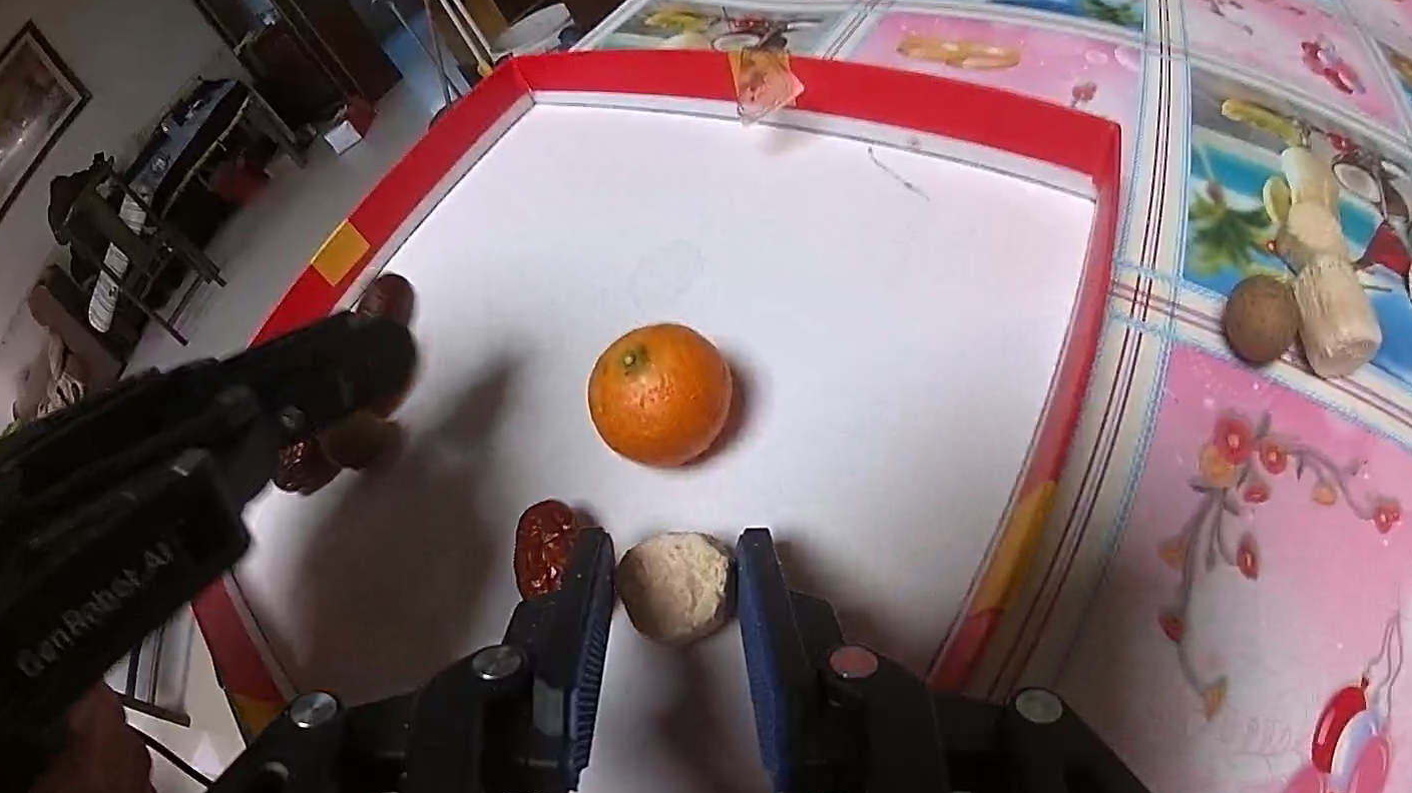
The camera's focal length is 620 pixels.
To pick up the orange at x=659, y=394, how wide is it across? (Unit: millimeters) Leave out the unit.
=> 32
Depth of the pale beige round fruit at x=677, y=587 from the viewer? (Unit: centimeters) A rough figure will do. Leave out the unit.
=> 11
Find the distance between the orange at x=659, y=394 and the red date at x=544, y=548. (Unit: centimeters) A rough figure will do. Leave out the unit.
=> 4
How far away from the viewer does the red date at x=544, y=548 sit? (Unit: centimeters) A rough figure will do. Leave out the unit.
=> 13
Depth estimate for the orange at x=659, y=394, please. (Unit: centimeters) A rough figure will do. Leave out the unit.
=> 13
